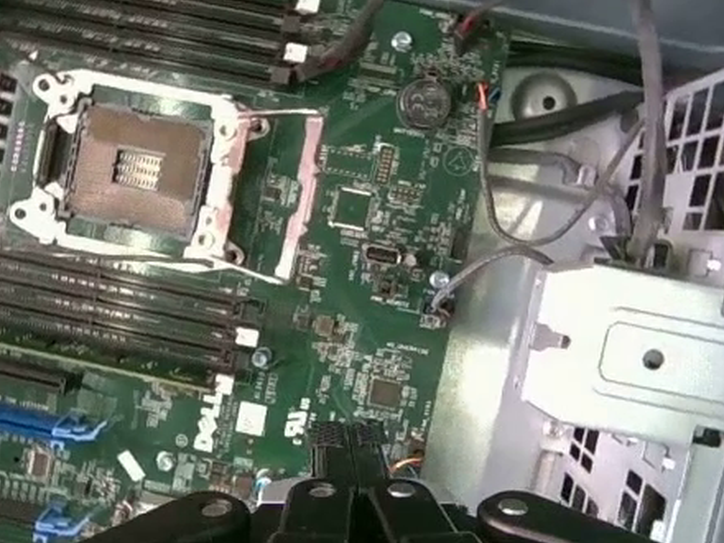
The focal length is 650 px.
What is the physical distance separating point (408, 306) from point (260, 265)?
65 millimetres

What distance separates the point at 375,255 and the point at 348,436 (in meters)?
0.12

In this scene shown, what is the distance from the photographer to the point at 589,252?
28.6cm

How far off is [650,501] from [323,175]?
6.63 inches

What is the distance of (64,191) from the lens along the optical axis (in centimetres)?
26.7

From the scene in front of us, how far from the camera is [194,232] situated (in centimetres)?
26.9

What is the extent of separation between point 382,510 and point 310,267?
176 millimetres

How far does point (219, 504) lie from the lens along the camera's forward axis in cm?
10.1

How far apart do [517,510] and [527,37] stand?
0.24 meters

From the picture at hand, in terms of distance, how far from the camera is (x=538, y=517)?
10.3cm

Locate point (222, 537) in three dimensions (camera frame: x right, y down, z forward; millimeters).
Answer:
(-20, 39, 94)

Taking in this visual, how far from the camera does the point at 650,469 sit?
222 millimetres

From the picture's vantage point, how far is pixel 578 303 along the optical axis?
7.80 inches

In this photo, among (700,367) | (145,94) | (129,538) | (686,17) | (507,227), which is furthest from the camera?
(507,227)

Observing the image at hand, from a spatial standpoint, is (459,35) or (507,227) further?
(507,227)

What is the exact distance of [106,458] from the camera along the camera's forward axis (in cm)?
27.8

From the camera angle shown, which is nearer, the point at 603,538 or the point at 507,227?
the point at 603,538

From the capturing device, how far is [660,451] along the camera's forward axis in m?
0.22

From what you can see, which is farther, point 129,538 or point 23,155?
point 23,155

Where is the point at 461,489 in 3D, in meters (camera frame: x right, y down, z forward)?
(0.043, 0.096, 0.292)

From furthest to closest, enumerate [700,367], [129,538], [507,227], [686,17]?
[507,227] > [686,17] > [700,367] > [129,538]

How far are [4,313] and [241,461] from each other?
0.397 ft

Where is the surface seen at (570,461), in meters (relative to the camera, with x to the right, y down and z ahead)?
(0.088, 0.081, 0.286)
